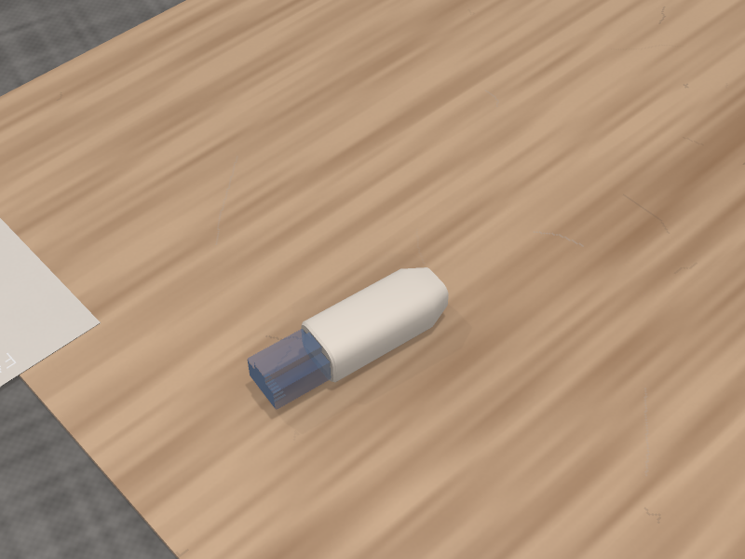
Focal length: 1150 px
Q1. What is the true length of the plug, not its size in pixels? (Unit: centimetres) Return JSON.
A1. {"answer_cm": 5.0}

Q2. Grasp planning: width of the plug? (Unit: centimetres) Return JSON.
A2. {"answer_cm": 1.5}

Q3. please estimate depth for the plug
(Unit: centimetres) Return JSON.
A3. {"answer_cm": 26.0}

